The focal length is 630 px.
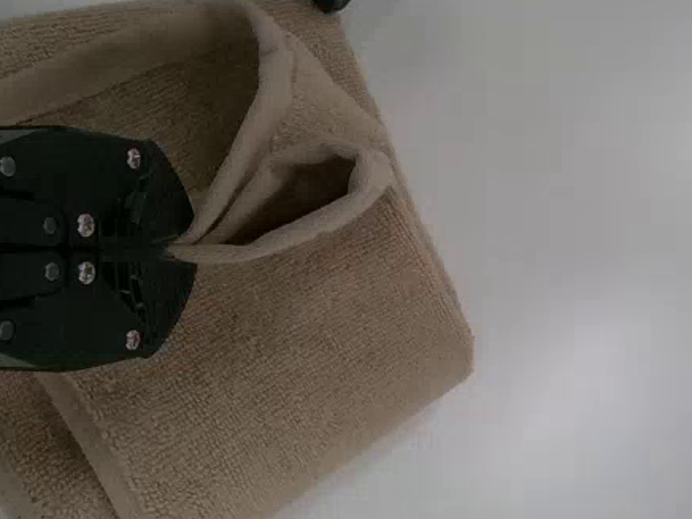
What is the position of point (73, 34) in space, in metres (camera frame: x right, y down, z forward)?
(-0.104, -0.087, 0.247)

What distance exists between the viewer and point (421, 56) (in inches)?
13.40

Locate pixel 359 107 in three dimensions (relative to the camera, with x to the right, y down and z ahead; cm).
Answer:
(0.7, -7.3, 29.9)

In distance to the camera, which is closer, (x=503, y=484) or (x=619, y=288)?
(x=503, y=484)

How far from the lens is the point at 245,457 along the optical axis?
256 mm

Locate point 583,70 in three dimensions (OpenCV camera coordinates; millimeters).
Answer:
(155, -124, 393)

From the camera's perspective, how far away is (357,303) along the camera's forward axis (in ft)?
0.923

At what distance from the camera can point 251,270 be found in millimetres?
262

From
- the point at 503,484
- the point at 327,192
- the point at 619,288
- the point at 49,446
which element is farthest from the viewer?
the point at 619,288

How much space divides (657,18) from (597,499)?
1.105 ft

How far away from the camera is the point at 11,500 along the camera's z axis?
9.04 inches

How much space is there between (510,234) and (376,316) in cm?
11.5

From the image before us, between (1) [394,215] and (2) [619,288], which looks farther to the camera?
(2) [619,288]

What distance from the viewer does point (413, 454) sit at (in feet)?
1.036

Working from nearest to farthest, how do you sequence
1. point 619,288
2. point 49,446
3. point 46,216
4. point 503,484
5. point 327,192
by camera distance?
point 46,216 → point 49,446 → point 327,192 → point 503,484 → point 619,288

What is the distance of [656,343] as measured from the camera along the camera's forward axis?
0.399m

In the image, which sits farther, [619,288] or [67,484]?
[619,288]

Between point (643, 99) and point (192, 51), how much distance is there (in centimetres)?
31.3

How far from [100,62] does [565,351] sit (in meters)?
0.286

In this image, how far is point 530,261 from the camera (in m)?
0.360

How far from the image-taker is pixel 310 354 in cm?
27.0

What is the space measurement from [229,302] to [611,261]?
0.255 metres

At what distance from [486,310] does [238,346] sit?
14.8 cm
